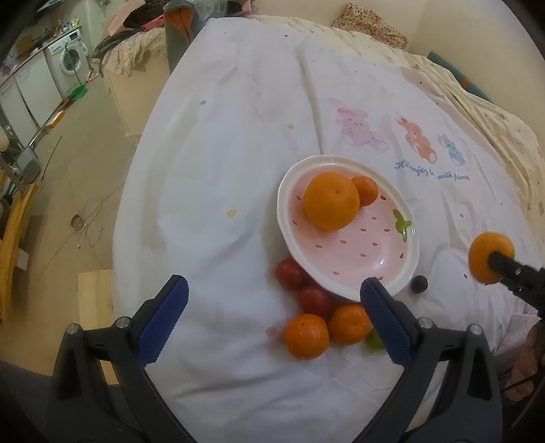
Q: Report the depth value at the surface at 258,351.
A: about 15.9 centimetres
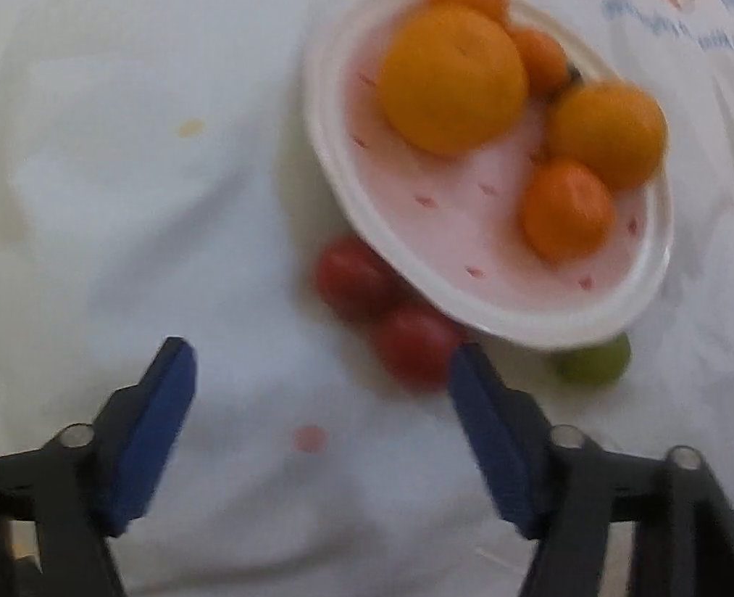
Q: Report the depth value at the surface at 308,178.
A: about 16.6 centimetres
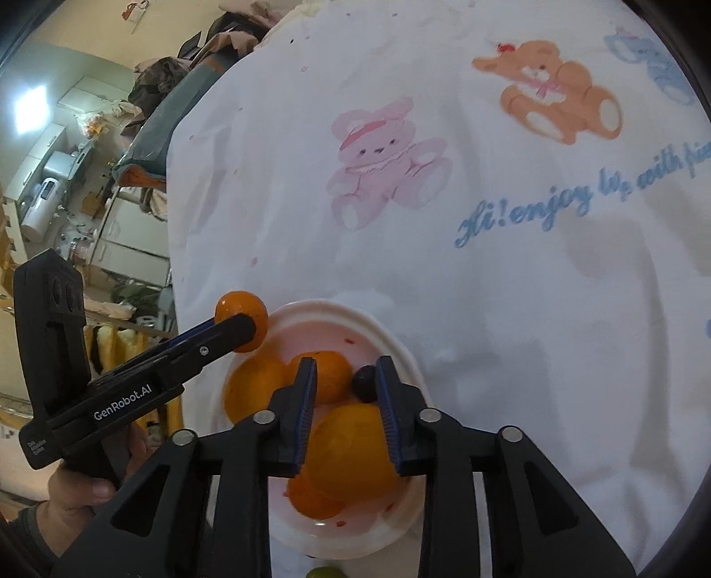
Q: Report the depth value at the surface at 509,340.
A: about 12.0 centimetres
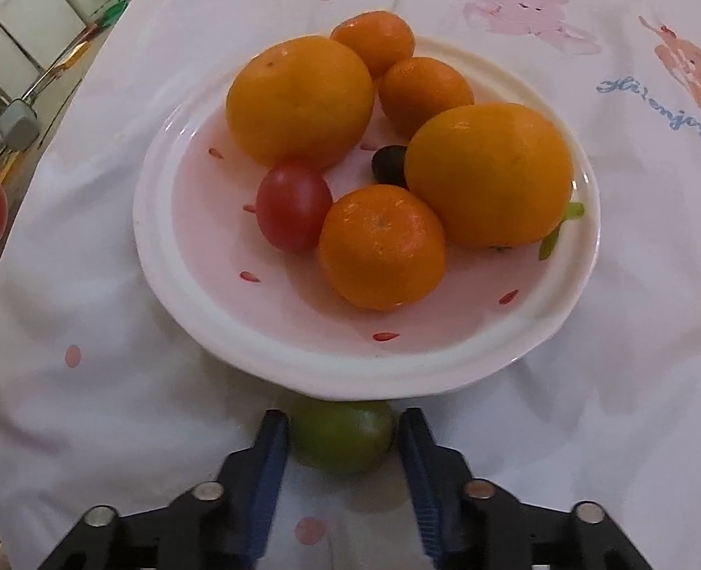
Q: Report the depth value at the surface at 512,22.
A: about 20.7 centimetres
